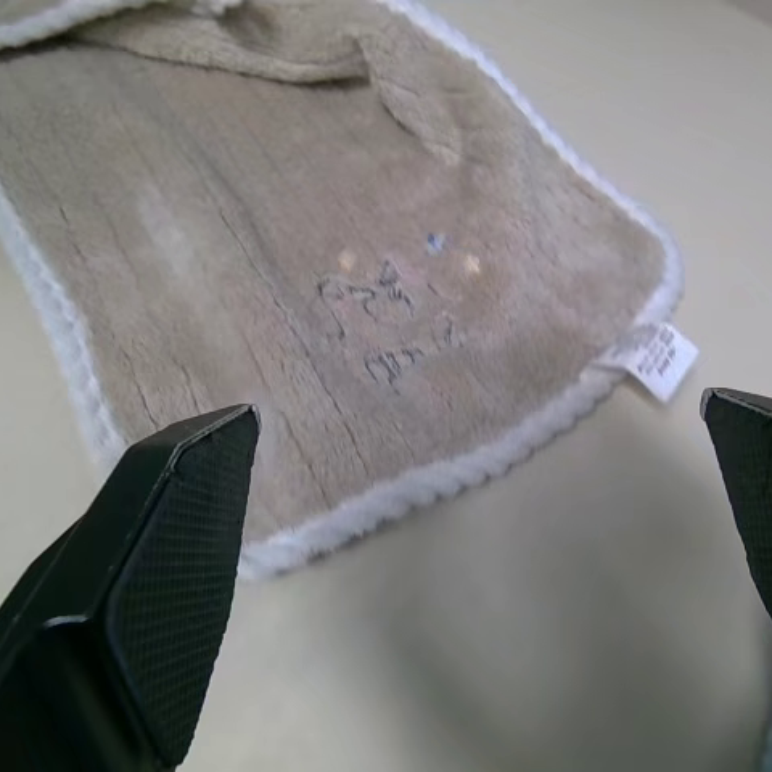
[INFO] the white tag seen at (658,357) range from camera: 19.0 cm.
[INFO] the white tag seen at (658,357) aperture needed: 2.0 cm.
